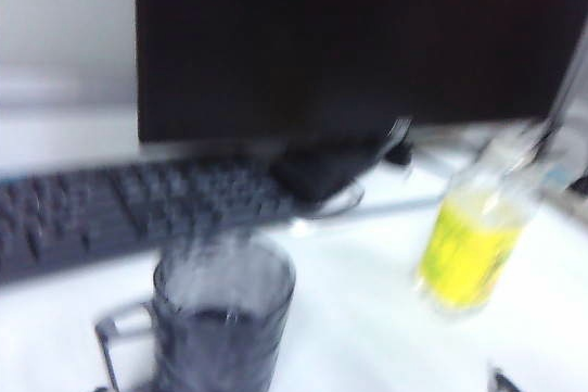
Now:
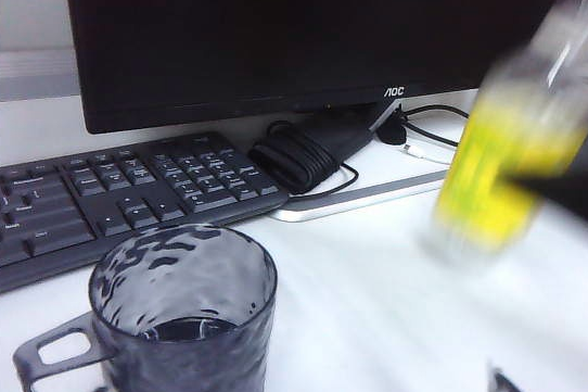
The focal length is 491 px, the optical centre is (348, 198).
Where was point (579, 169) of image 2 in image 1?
moved
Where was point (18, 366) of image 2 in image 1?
[98, 328]
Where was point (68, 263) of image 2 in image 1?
[118, 257]
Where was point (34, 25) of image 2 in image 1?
[98, 55]
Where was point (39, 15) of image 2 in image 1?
[103, 47]
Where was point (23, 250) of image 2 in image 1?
[81, 245]
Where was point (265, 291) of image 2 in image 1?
[281, 291]
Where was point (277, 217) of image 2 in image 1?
[290, 230]
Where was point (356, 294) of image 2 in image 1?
[354, 301]
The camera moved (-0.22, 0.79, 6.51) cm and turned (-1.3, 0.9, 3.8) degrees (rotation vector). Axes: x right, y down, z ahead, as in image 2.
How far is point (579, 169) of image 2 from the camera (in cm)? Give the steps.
Same point in image 1: it moved, so can't triangulate
Depth by eye ≈ 26.9 cm
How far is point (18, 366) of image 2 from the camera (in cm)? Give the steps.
Same point in image 1: (98, 328)
Lens distortion: small
With the camera's turn undone = (98, 328) rotated by (1.3, -0.9, -3.8) degrees = (99, 334)
Disparity in x = 99 - 18 = 81 px
Pixels from centre = 99 - 348 = -249 px
Depth = (focal length * move right - pixels from centre * move ahead) / disparity = (491 * (-0.22) - (-249) * 6.51) / 81 = (-108.02 - (-1620.99)) / 81 = 1512.97 / 81 = 18.7 cm
